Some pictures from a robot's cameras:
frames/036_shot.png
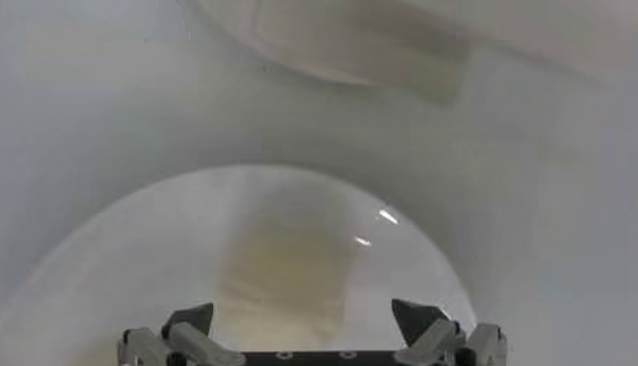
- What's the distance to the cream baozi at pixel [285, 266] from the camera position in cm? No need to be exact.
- 27cm
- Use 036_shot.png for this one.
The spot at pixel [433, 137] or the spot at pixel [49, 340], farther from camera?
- The spot at pixel [433, 137]
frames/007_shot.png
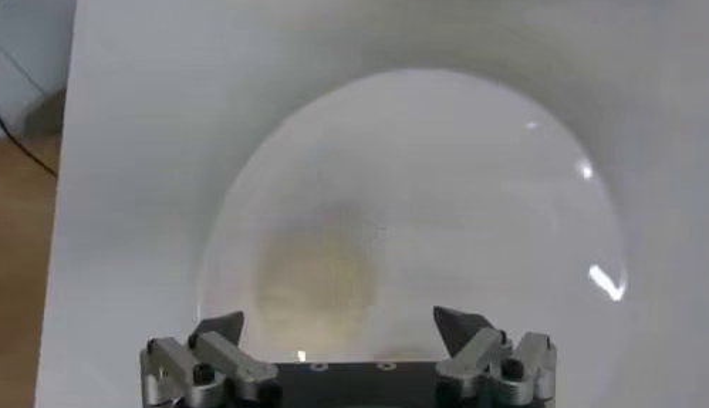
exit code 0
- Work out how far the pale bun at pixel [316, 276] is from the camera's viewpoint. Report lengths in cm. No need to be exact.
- 32cm
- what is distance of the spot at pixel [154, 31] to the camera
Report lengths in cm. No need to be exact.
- 30cm
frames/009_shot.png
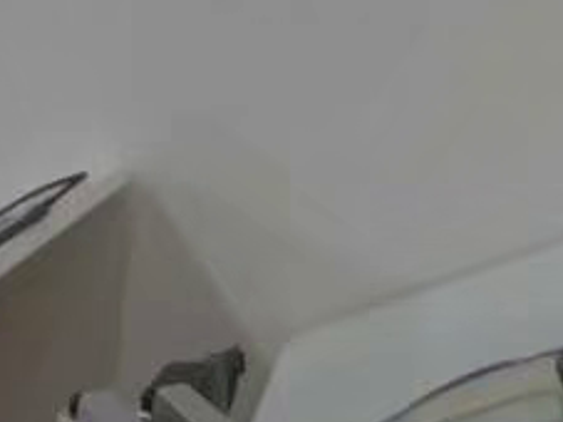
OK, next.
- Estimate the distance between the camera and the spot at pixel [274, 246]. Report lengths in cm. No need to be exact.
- 76cm
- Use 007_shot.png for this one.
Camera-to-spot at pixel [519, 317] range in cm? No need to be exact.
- 37cm
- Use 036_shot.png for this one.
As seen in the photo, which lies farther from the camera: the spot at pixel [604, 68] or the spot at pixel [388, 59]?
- The spot at pixel [604, 68]
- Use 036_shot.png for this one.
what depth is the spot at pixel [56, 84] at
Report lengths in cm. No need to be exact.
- 24cm
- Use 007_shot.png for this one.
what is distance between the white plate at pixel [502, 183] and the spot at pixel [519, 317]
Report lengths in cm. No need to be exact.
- 10cm
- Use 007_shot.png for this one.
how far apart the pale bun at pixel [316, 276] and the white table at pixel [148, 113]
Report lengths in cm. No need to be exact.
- 16cm
